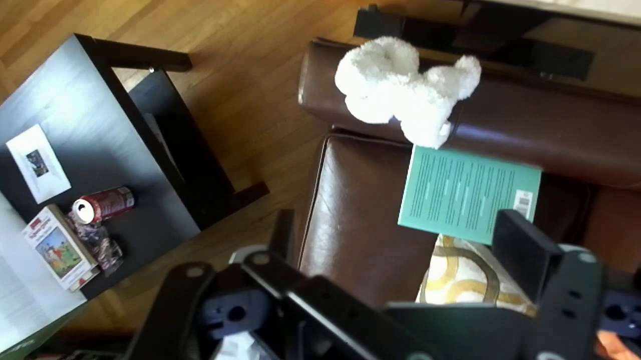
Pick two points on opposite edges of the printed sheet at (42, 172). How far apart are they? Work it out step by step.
Real size ≈ 17.5 cm
Edges: (22, 132), (54, 196)
Size in the image = √((54 - 22)² + (196 - 132)²) = 72 px
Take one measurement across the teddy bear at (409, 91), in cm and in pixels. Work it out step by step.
Real size ≈ 16.5 cm
Edges: (335, 74), (456, 103)
Size in the image = √((456 - 335)² + (103 - 74)²) = 124 px
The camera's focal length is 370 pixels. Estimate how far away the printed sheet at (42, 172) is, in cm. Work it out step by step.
Distance from the camera = focal length × real size / size in the image = 370 × 17.5 / 72 = 89.9 cm
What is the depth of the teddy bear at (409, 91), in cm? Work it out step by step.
Distance from the camera = focal length × real size / size in the image = 370 × 16.5 / 124 = 49.2 cm
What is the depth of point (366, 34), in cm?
104.8
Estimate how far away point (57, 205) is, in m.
0.94
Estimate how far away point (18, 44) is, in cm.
143.8
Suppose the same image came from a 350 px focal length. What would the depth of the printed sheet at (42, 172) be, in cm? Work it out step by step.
Distance from the camera = focal length × real size / size in the image = 350 × 17.5 / 72 = 85.1 cm
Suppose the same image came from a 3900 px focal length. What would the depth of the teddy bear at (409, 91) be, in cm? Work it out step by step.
Distance from the camera = focal length × real size / size in the image = 3900 × 16.5 / 124 = 519.0 cm
